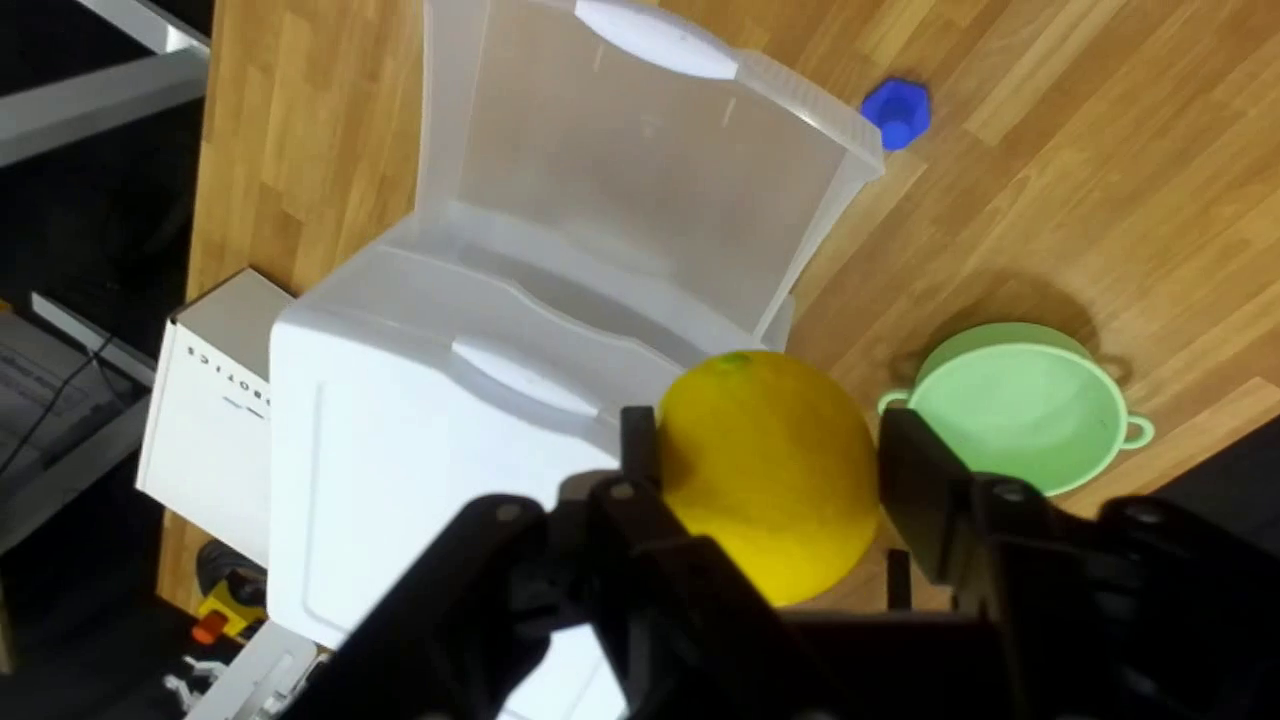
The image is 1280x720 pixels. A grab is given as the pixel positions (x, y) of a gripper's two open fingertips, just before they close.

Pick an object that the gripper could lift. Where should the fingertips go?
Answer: [[1076, 380], [1127, 358]]

